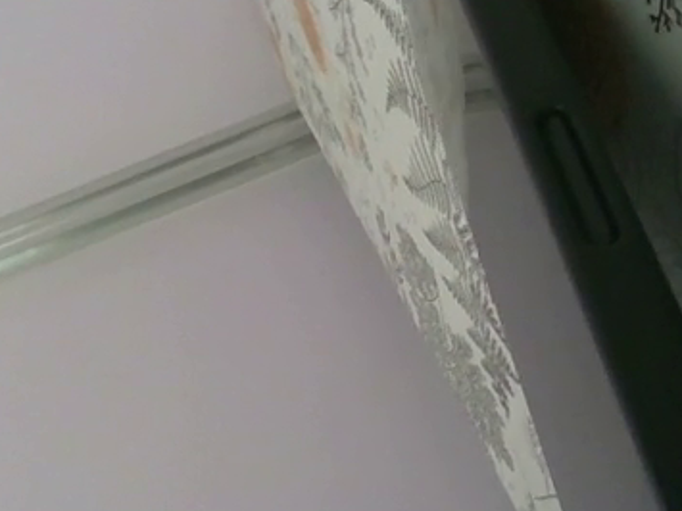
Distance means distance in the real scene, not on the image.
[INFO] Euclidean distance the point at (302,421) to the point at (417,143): 233 millimetres
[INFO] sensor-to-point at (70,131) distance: 553 millimetres
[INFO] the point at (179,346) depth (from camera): 500 millimetres
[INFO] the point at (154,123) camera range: 571 millimetres
